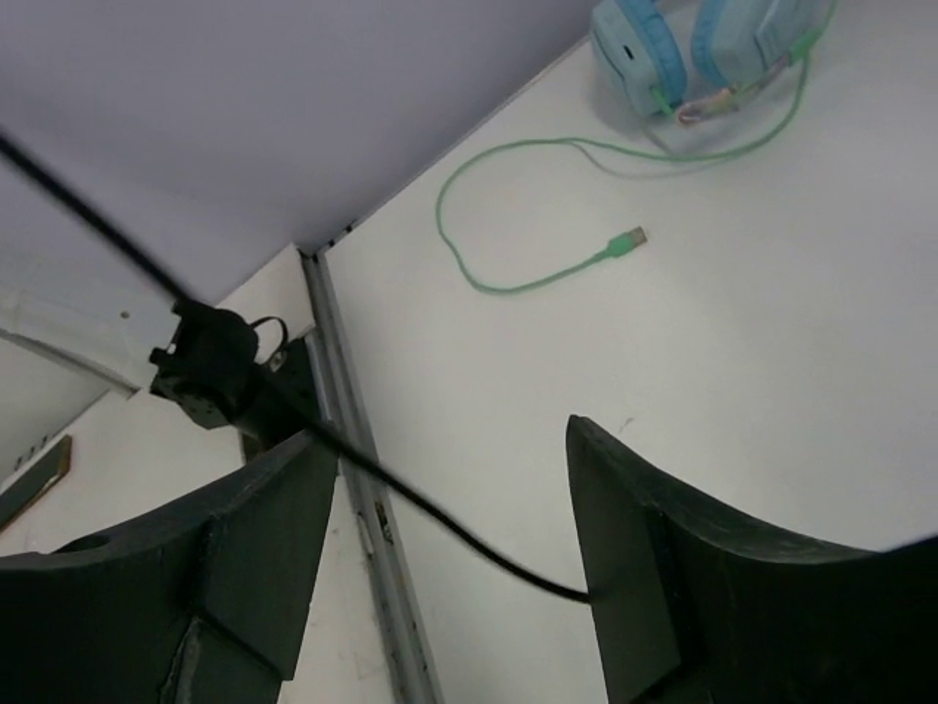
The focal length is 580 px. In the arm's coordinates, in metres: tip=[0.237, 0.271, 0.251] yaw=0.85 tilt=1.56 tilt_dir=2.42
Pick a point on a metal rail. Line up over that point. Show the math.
Metal rail: pixel (352, 484)
Going straight down, the gripper lands at: (678, 632)
Offset right in the image: about -0.238 m
Offset up in the image: about 0.146 m
Image right, in the arm's axes = (cos(yaw), sin(yaw)) = (cos(0.85), sin(0.85)) = (0.660, 0.751)
Image up, in the arm's axes = (-sin(yaw), cos(yaw)) = (-0.751, 0.660)
Move = offset right * image right + offset up * image up = -0.238 * (0.660, 0.751) + 0.146 * (-0.751, 0.660) = (-0.267, -0.082) m
New position = tip + move = (0.237, 0.271) + (-0.267, -0.082) = (-0.030, 0.189) m
Distance to move = sqrt((-0.267)^2 + (-0.082)^2) = 0.279 m
Already lined up (within 0.02 m)? 0.279 >= 0.02, so no
